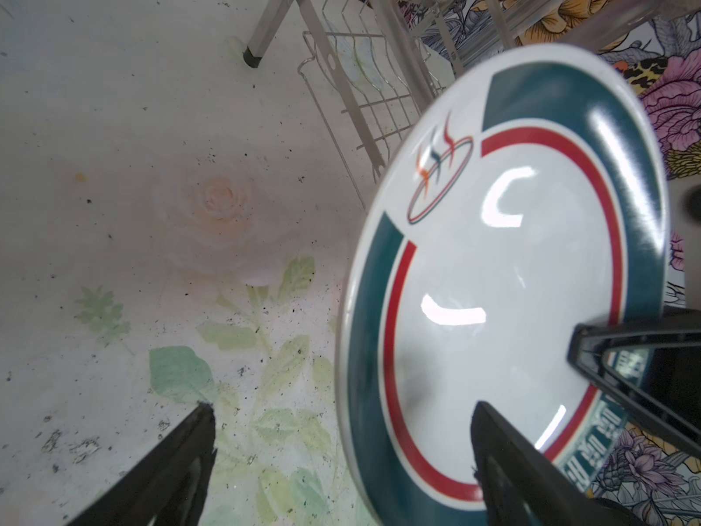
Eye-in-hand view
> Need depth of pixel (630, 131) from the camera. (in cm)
12.0
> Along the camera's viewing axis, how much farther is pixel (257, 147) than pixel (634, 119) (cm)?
16.0
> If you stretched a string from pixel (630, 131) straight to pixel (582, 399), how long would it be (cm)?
11.8
